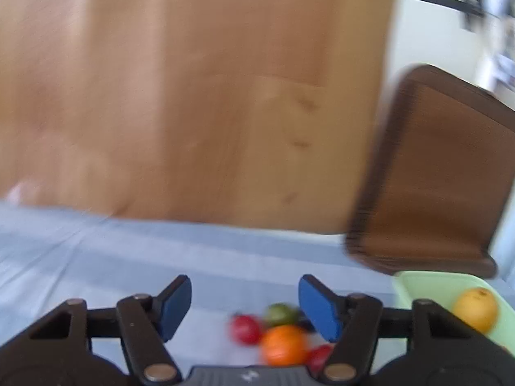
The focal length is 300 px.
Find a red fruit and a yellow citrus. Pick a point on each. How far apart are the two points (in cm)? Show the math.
Red fruit: pixel (244, 329), depth ≈ 23.5 cm
Yellow citrus: pixel (475, 308), depth ≈ 25.8 cm
Offset in the image plane ≈ 25.8 cm
Depth offset = 25.8 − 23.5 = 2.3 cm
Distance = √(offset in the image plane² + depth offset²) = √(25.8² + 2.3²) = 25.9 cm
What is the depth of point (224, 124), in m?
0.382
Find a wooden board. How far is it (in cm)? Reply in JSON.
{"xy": [161, 86], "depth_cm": 35.2}
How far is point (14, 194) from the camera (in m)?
0.366
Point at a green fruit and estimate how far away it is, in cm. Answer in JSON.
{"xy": [280, 312], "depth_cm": 25.8}
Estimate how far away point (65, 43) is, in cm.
30.8
